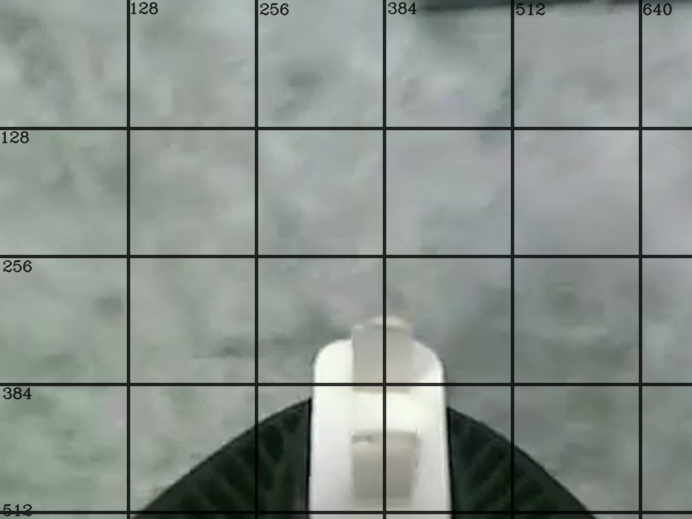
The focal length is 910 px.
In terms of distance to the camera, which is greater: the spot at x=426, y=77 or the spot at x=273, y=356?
spot at x=273, y=356

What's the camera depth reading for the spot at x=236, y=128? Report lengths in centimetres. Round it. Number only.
13

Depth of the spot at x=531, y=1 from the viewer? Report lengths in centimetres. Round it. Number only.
11

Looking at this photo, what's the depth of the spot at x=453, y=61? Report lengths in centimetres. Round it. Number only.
12

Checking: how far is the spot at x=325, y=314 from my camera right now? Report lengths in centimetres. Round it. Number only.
14

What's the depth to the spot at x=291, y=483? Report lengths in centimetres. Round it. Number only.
11

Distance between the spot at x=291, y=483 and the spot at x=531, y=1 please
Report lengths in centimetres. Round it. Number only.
7

